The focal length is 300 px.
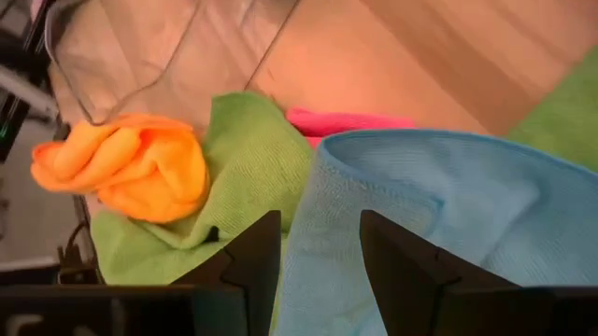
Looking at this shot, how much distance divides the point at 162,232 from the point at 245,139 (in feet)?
0.449

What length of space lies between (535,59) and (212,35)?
0.908 ft

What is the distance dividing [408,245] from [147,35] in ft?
1.377

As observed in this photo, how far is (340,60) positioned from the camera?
235 mm

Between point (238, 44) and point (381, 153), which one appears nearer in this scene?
point (381, 153)

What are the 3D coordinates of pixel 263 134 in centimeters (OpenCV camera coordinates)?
(-2.4, -2.5, 22.3)

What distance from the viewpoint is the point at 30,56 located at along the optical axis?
0.534 meters

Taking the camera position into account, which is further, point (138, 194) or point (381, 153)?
point (138, 194)

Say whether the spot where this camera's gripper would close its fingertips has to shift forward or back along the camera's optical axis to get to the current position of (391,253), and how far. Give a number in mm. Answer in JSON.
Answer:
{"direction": "back", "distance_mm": 28}

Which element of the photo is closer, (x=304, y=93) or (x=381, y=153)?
(x=381, y=153)

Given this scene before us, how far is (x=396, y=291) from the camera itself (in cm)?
7.8

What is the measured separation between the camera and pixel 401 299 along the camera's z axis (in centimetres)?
7.6

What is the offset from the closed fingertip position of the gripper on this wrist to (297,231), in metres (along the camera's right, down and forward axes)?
(-0.009, 0.016, 0.060)

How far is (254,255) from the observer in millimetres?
71

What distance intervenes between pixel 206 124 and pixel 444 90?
22.2cm

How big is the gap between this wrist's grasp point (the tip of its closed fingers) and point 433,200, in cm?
7.8

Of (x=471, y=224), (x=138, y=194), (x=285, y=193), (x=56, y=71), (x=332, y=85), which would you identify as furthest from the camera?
(x=56, y=71)

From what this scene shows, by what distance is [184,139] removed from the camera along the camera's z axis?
0.304 meters

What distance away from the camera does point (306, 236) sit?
16.8 cm

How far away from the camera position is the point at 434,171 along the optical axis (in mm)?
158

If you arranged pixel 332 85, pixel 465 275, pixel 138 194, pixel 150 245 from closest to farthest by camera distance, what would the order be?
pixel 465 275, pixel 332 85, pixel 150 245, pixel 138 194

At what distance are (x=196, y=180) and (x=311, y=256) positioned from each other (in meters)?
0.150

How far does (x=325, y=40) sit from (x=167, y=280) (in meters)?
0.242

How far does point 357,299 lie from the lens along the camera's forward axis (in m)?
0.179

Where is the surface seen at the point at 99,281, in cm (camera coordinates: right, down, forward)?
(-25.6, 14.7, 39.4)

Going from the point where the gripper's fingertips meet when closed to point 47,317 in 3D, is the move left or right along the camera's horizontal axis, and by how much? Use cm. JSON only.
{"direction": "left", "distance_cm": 4.0}

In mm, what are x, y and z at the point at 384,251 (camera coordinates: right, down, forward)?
(25, 23, 85)
